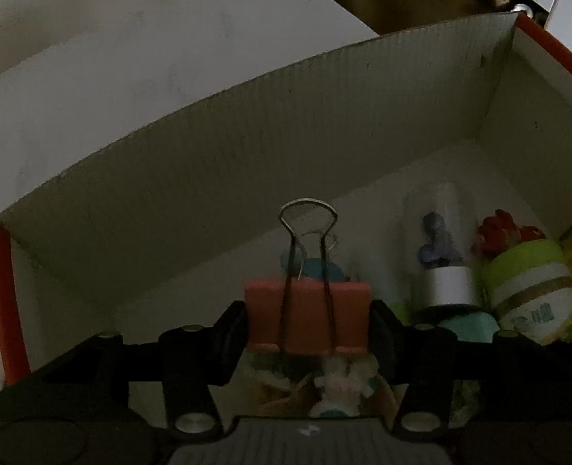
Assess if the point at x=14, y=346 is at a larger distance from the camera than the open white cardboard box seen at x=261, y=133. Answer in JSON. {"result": false}
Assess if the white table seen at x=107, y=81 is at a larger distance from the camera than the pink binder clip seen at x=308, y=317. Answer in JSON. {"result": true}
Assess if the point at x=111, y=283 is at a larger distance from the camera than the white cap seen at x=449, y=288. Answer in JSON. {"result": true}
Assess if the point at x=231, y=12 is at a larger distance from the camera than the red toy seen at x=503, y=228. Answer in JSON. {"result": true}
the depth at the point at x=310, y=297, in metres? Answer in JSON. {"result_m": 0.148}
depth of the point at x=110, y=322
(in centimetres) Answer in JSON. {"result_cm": 20.7}
